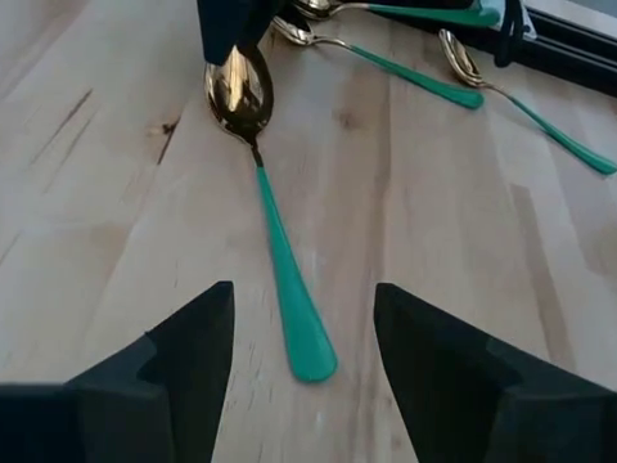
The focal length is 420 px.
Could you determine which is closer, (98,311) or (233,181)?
(98,311)

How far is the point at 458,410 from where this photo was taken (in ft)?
0.237

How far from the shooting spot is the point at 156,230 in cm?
19.4

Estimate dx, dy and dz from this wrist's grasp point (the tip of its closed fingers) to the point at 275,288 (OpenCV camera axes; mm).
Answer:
(-16, 9, 88)

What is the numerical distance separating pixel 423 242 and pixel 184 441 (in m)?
0.201

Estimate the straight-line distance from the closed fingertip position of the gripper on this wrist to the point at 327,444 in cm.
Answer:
8.9

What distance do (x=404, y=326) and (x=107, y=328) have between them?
12.7 cm

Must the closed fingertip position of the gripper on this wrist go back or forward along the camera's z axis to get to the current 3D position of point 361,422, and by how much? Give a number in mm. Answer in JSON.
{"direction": "forward", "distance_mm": 67}

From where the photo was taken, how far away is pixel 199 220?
0.671 feet

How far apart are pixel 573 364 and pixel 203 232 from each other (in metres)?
0.202

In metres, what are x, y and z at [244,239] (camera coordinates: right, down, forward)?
(-0.032, 0.004, 0.207)

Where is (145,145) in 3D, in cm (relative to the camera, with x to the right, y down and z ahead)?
(-8.8, -4.6, 21.9)

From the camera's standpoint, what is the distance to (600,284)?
270 mm

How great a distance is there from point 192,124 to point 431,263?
15.6 centimetres

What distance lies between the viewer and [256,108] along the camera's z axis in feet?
0.811

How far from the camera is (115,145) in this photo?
212mm

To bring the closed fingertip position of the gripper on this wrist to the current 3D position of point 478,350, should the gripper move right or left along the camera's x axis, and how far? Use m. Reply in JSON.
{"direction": "right", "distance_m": 0.029}

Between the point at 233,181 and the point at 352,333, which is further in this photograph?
the point at 233,181

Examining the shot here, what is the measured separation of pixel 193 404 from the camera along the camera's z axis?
66 millimetres

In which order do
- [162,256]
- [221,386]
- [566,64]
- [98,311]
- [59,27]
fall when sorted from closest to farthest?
[221,386] → [98,311] → [162,256] → [59,27] → [566,64]

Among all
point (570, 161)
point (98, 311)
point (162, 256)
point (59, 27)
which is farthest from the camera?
point (570, 161)

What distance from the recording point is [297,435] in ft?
0.545

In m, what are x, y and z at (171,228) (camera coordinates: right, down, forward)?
(-0.066, -0.002, 0.197)

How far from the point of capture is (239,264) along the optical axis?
0.199 m

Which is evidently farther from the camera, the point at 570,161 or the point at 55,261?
the point at 570,161

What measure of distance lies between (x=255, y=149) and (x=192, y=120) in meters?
0.041

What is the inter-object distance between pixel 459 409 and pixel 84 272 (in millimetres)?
158
